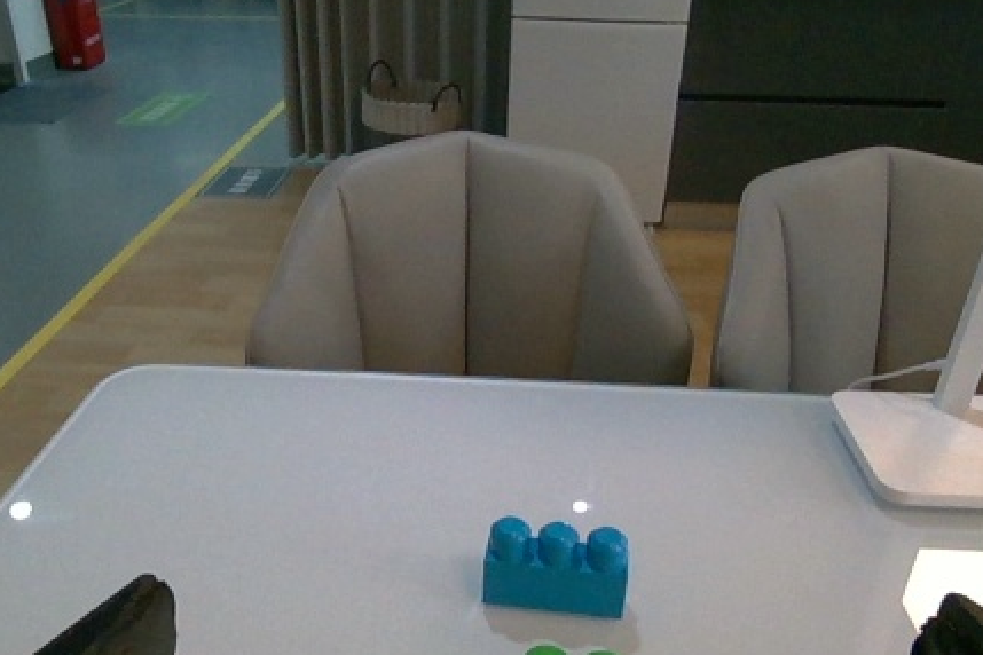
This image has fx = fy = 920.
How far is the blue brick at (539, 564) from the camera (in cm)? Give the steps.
Actual span ≈ 9.1 cm
Edges: (487, 558), (626, 574)
Apparent span = sqrt((626 - 487)^2 + (574 - 558)^2) = 140 px
Distance = focal length * actual span / apparent span = 920 * 9.1 / 140 = 59.8 cm
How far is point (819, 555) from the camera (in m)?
0.685
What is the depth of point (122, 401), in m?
0.870
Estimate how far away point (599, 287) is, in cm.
98.2
